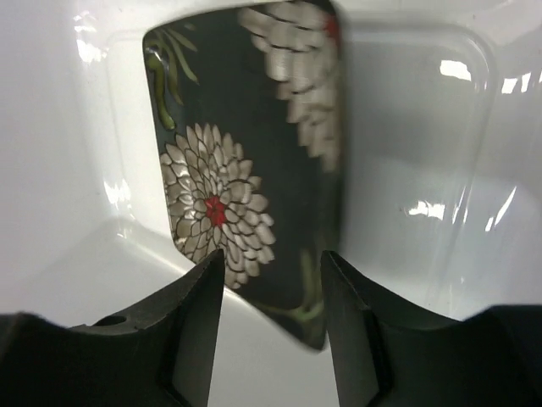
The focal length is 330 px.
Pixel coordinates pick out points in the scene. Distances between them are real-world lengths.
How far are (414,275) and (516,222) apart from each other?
6.6cm

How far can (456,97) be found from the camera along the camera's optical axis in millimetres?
169

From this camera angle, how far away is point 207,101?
0.721 feet

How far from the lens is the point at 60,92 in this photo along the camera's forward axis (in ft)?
0.998

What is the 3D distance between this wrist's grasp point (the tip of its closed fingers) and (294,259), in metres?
0.073

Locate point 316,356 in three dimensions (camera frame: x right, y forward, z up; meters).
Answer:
(0.033, 0.265, -0.120)

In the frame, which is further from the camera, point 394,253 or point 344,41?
point 394,253

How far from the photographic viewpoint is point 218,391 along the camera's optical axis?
241 mm

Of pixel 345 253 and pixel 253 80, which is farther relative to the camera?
pixel 345 253

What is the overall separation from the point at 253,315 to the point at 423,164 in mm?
198

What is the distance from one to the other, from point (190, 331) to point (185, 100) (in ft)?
0.614

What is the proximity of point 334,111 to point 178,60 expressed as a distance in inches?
4.63

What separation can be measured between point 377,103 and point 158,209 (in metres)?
0.231

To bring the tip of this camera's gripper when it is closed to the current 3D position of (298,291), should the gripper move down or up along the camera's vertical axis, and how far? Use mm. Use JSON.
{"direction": "down", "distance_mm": 34}

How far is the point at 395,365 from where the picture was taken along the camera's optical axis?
0.057 m

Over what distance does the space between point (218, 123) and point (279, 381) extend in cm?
19.2

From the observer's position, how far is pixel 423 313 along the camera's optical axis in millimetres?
77

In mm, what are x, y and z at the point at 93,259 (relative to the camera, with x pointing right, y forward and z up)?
(-197, 358, -58)

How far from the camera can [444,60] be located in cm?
16.6

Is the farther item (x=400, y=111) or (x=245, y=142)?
(x=245, y=142)

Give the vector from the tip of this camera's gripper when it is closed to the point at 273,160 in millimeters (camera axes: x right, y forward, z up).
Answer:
(1, 53, 51)

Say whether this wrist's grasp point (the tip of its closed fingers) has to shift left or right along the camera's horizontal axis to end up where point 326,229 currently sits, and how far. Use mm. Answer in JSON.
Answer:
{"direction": "right", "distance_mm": 33}

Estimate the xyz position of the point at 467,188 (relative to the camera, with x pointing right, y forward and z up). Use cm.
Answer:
(10.6, 18.2, 0.9)

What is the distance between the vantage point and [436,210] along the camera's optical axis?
195 mm

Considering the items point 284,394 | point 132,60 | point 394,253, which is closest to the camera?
point 394,253

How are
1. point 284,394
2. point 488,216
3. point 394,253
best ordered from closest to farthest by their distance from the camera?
point 488,216
point 394,253
point 284,394

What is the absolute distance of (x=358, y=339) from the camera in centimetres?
8.0
